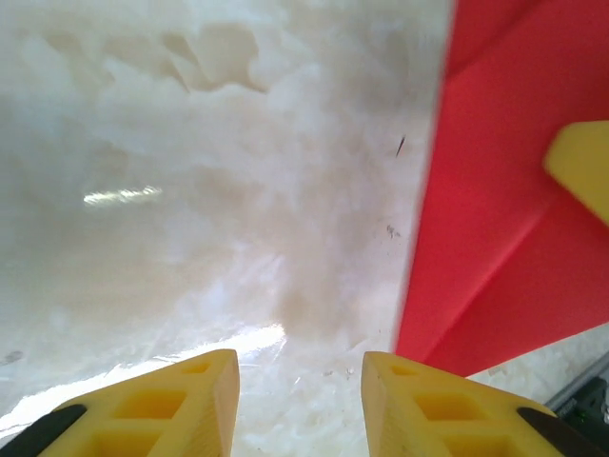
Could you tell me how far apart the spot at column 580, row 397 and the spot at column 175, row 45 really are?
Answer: 47.3 centimetres.
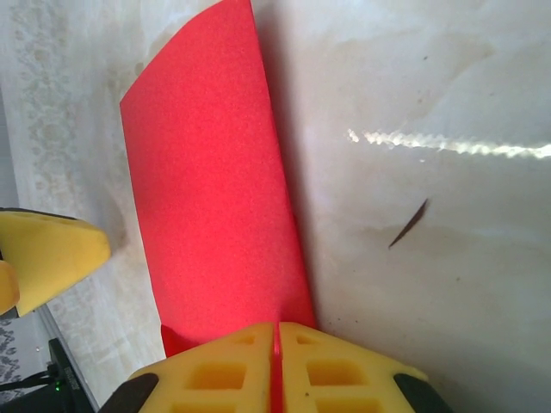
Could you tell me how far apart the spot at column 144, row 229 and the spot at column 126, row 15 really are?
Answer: 9.3 centimetres.
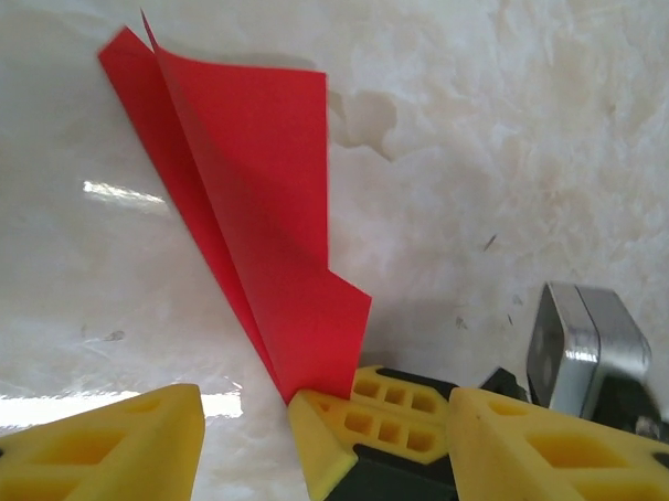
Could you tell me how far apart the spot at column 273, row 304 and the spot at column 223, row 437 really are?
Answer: 6.0 centimetres.
